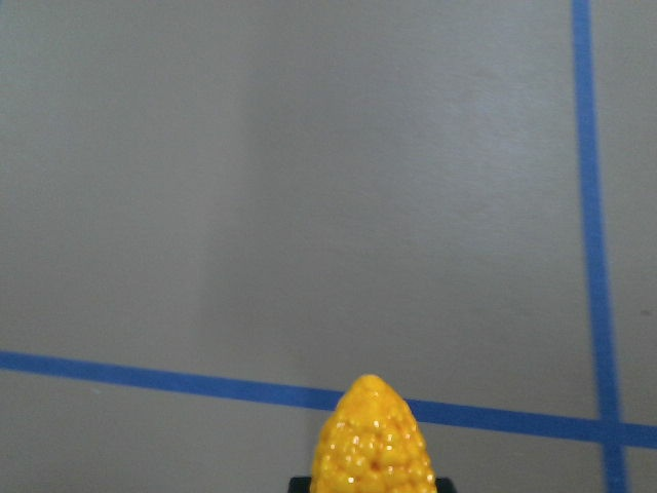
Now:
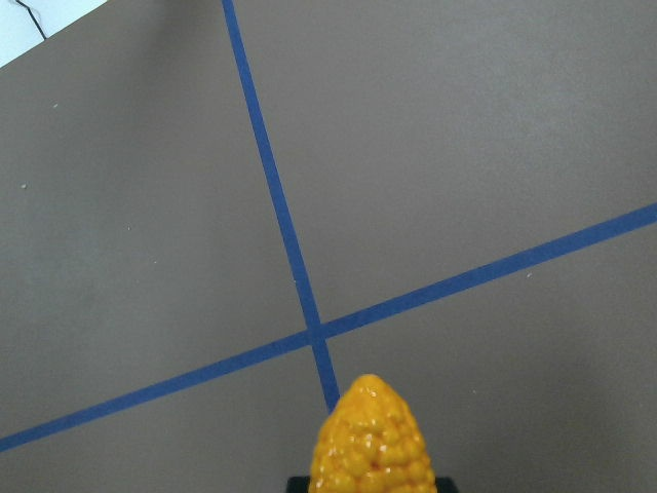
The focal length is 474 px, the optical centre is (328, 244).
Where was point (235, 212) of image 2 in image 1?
out of view
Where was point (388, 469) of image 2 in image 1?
moved
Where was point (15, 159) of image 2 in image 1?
out of view
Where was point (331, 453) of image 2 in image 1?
moved
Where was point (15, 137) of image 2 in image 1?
out of view
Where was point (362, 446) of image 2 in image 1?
moved
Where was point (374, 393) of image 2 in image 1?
moved
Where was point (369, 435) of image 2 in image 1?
moved
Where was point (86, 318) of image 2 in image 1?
out of view
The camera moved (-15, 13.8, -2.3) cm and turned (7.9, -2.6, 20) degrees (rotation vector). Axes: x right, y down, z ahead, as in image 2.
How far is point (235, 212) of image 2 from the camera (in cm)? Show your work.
Match in image 1: out of view, so can't triangulate
Estimated depth ≈ 34.5 cm
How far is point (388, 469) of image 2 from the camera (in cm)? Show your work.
Match in image 1: it moved, so can't triangulate
Estimated depth ≈ 13.6 cm
